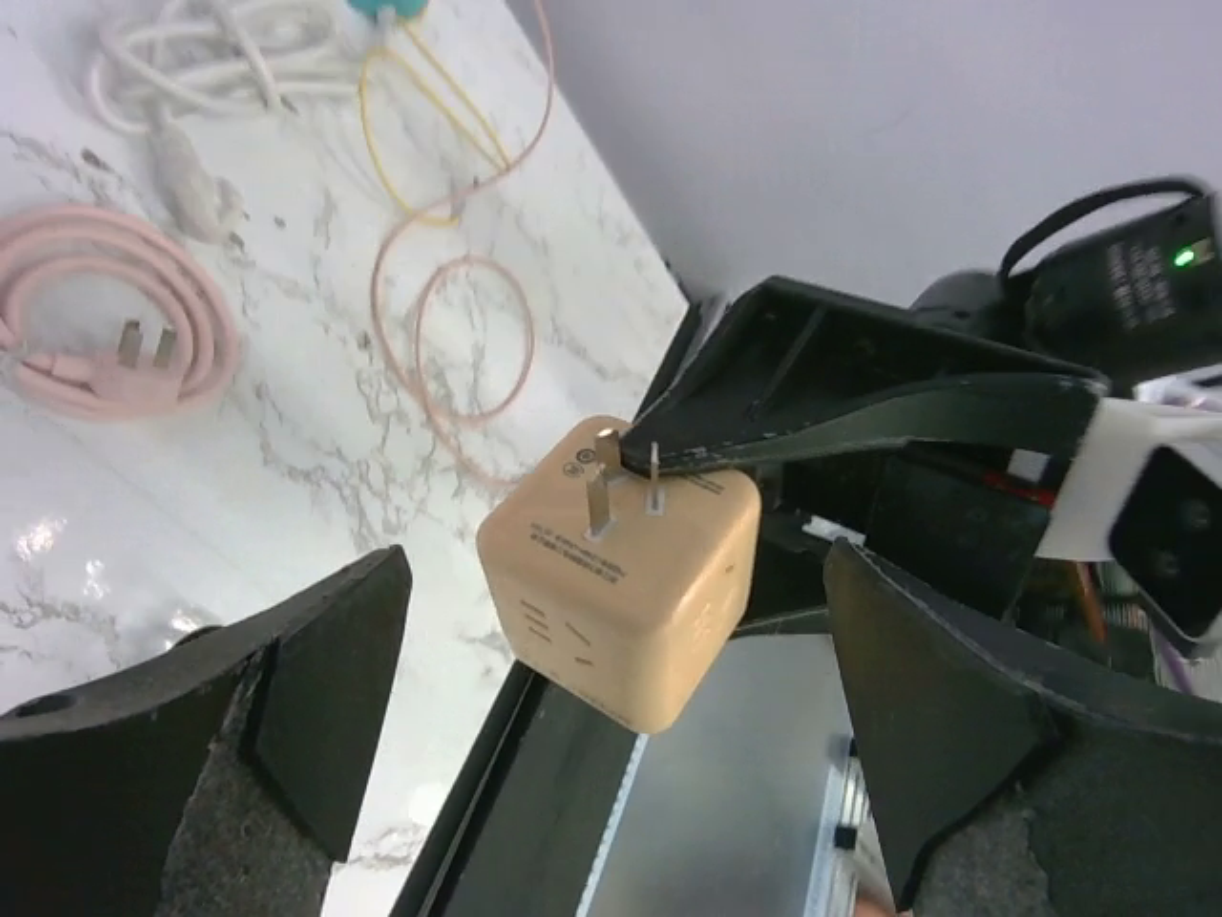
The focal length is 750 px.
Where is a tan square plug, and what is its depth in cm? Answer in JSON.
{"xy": [617, 572], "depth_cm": 17.1}
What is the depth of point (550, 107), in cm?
67.3
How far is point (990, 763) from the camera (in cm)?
8.2
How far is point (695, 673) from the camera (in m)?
0.20
